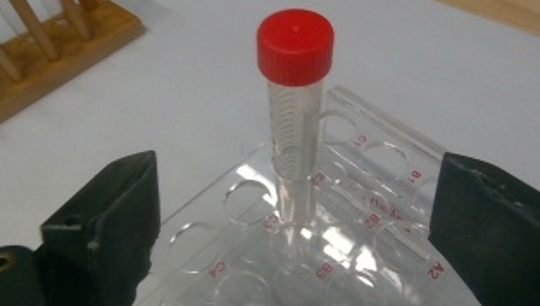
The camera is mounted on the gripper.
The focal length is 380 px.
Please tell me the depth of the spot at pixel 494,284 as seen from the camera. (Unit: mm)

approx. 77 millimetres

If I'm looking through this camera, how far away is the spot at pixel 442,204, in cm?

approx. 9.3 centimetres

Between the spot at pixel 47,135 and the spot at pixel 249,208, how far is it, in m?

approx. 0.191 metres

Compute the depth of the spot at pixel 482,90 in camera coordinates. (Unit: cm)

approx. 25.5 centimetres

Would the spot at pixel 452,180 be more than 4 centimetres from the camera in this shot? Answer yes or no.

yes

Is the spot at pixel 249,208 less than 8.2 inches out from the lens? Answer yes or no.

yes

